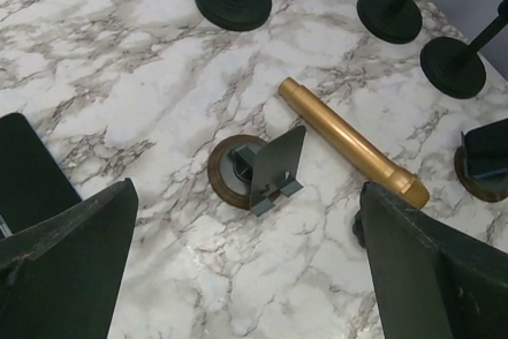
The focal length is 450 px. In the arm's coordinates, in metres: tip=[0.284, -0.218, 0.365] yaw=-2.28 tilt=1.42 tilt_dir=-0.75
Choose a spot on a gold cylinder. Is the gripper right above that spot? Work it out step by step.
Gold cylinder: at (334, 128)
Where the gripper would land: (163, 331)
Gap right in the image ≈ 0.181 m
Gap up in the image ≈ 0.240 m
Image right, in the arm's axes = (cos(yaw), sin(yaw)) = (cos(-2.28), sin(-2.28)) = (-0.651, -0.759)
Image up, in the arm's axes = (-sin(yaw), cos(yaw)) = (0.759, -0.651)
Move = gap right · image right + gap up · image up = 0.181 · (-0.651, -0.759) + 0.240 · (0.759, -0.651) = (0.064, -0.294) m
Target = tip + move = (0.284, -0.218) + (0.064, -0.294) = (0.348, -0.512) m
Distance to move = √(0.064² + (-0.294)²) = 0.301 m
Lined up (within 0.02 m)? 0.301 ≥ 0.02, so no
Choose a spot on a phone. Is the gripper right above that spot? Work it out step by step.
Phone: at (12, 165)
Where the gripper would land: (163, 331)
Gap right in the image ≈ -0.172 m
Gap up in the image ≈ 0.149 m
Image right, in the arm's axes = (cos(yaw), sin(yaw)) = (cos(-2.28), sin(-2.28)) = (-0.651, -0.759)
Image up, in the arm's axes = (-sin(yaw), cos(yaw)) = (0.759, -0.651)
Move = gap right · image right + gap up · image up = -0.172 · (-0.651, -0.759) + 0.149 · (0.759, -0.651) = (0.225, 0.034) m
Target = tip + move = (0.284, -0.218) + (0.225, 0.034) = (0.509, -0.184) m
Distance to move = √(0.225² + 0.034²) = 0.228 m
Lined up (within 0.02 m)? 0.228 ≥ 0.02, so no
